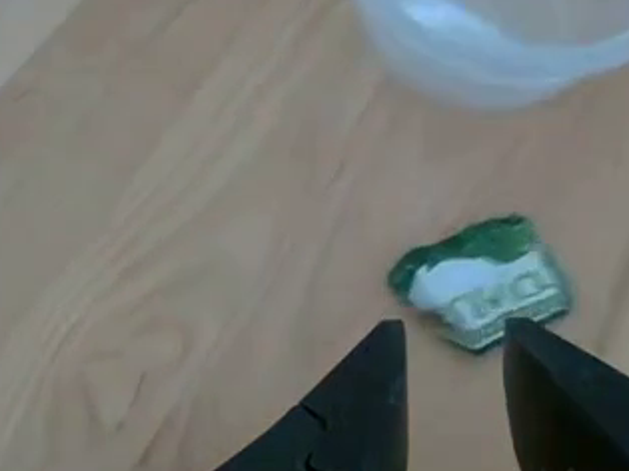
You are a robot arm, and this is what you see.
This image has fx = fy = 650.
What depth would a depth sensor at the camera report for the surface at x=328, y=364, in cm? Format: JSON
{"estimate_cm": 17.9}
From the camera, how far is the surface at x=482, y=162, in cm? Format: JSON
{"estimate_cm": 19.7}
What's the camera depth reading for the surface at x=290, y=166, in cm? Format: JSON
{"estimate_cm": 19.4}
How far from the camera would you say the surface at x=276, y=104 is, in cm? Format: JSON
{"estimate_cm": 19.9}
